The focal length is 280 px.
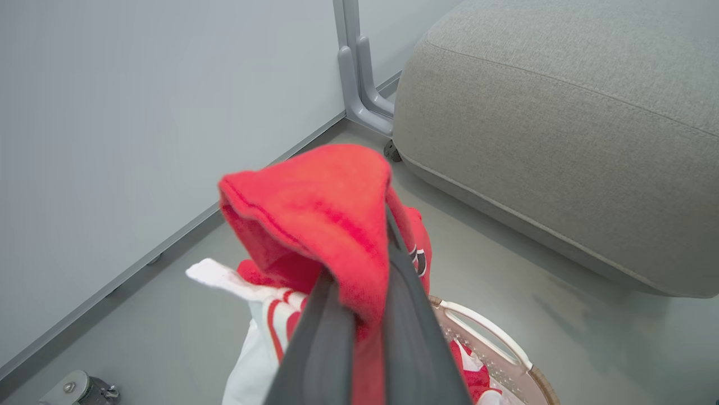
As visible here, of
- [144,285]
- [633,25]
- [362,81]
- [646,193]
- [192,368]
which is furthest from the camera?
[362,81]

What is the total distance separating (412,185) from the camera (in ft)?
2.178

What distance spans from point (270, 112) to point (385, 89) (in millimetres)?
378

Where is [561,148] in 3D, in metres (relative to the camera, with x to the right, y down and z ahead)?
(0.262, -0.058, 0.349)

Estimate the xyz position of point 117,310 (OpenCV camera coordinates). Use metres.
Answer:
(-0.471, 0.226, 0.508)

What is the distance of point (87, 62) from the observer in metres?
0.319

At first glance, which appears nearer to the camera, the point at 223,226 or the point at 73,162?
the point at 73,162

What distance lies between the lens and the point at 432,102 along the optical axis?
1.458 ft

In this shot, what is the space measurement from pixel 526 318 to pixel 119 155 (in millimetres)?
701

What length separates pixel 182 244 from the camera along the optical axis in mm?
592

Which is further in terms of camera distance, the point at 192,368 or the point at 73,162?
the point at 192,368

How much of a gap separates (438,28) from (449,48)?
0.178 feet

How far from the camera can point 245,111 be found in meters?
0.524

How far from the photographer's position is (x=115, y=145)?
0.384m

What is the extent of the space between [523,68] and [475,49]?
0.074 meters

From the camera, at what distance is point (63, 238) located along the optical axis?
0.382m

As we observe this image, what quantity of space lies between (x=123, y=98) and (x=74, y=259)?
26.9cm

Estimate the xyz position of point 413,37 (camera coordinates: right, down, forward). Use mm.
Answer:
(161, -474, 824)

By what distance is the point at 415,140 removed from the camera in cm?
51.6

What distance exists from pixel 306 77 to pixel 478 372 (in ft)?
1.993

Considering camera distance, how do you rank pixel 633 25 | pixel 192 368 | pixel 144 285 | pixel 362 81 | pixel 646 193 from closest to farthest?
1. pixel 646 193
2. pixel 633 25
3. pixel 192 368
4. pixel 144 285
5. pixel 362 81

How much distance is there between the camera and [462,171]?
0.483 metres
